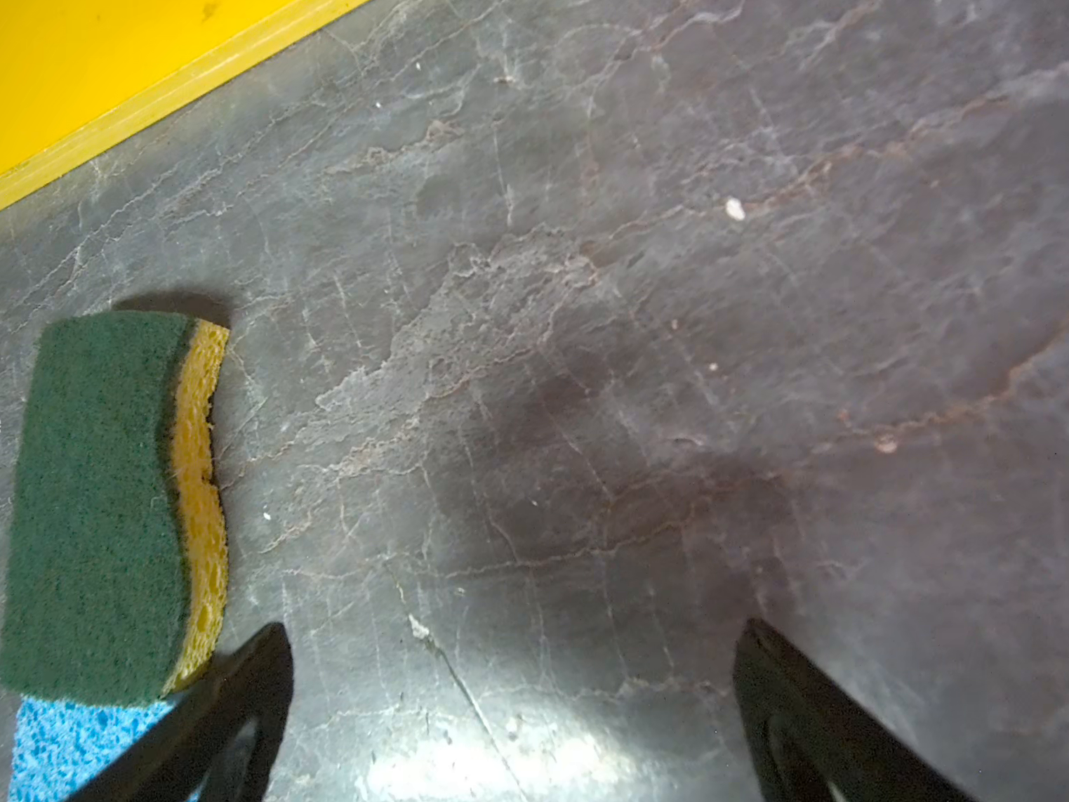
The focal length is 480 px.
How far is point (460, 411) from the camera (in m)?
0.141
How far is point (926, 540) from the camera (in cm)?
10.5
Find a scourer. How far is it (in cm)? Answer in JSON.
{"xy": [115, 580], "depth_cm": 14.1}
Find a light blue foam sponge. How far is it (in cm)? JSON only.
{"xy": [73, 738], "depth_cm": 14.7}
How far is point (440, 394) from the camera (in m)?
0.144
